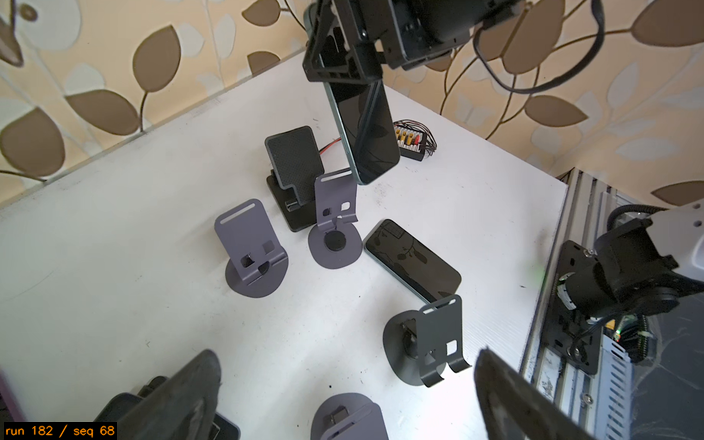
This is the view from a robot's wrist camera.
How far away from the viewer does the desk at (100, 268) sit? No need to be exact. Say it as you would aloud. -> Thirty-four centimetres.
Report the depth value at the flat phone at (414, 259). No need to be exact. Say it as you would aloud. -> Forty centimetres.
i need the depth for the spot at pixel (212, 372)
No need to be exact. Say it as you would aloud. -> Nine centimetres.
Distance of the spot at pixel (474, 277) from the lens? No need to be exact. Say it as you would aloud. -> Forty centimetres.
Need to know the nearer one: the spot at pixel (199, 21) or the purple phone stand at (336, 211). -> The purple phone stand at (336, 211).
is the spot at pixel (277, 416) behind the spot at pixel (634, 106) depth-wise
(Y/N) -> N.
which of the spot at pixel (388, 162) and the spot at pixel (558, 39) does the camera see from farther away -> The spot at pixel (558, 39).
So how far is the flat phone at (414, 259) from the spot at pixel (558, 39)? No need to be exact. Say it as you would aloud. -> Forty-seven centimetres.
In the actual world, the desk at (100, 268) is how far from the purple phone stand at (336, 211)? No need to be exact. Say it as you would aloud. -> Thirty-two centimetres.
